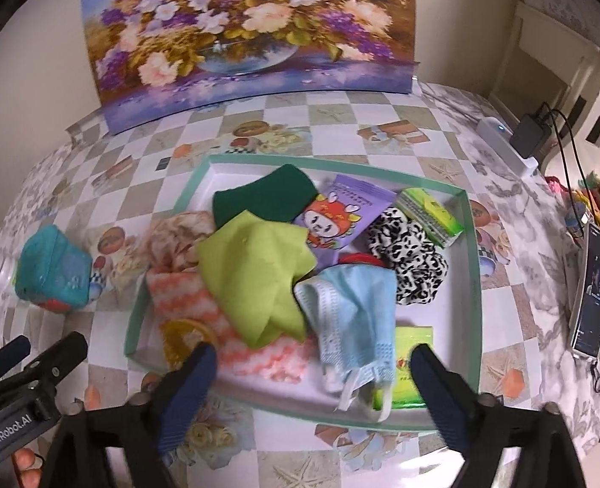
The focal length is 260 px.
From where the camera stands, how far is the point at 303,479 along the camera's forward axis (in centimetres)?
14.3

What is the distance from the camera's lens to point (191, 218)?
8.73 inches

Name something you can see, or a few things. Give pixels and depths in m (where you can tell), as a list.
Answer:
- light blue face mask [353,299]: 0.174 m
- flower painting [246,35]
- teal-rimmed white tray [474,269]: 0.197 m
- dark green cloth [263,197]: 0.237 m
- yellow disc [187,333]: 0.165 m
- pink zigzag cloth [187,299]: 0.178 m

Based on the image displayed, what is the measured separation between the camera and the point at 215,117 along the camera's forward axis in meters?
0.374

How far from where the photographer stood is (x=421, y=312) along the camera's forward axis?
0.204m

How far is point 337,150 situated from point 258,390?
275mm

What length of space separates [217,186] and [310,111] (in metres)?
0.182

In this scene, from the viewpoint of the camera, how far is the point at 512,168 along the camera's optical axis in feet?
0.953

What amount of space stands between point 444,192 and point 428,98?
26.5 centimetres

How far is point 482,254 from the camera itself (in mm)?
229

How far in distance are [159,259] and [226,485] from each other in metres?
0.204

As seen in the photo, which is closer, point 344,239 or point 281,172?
point 344,239

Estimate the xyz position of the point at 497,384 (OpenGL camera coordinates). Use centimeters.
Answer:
(18.2, -12.4, -16.2)

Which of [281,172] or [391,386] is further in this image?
[281,172]

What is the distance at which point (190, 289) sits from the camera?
0.179 meters

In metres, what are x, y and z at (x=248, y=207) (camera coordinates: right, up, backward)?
(-0.046, 0.033, -0.233)

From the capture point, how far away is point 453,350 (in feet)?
0.603

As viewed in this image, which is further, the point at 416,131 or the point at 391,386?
the point at 416,131
